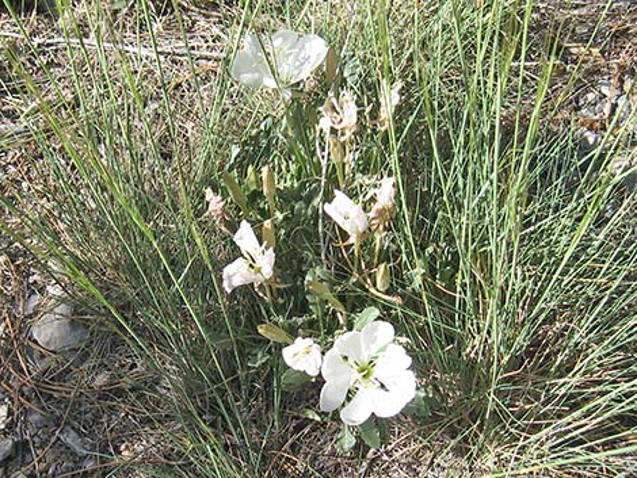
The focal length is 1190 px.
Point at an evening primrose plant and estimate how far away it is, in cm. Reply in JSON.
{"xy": [346, 343], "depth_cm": 77.6}
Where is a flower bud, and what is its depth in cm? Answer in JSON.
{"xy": [269, 187], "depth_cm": 84.3}
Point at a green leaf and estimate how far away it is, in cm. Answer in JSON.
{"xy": [236, 192], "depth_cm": 85.4}
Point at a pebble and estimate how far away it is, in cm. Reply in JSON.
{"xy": [58, 329], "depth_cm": 95.0}
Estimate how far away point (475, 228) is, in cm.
87.2
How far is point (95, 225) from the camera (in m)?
0.93
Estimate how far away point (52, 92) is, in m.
1.10
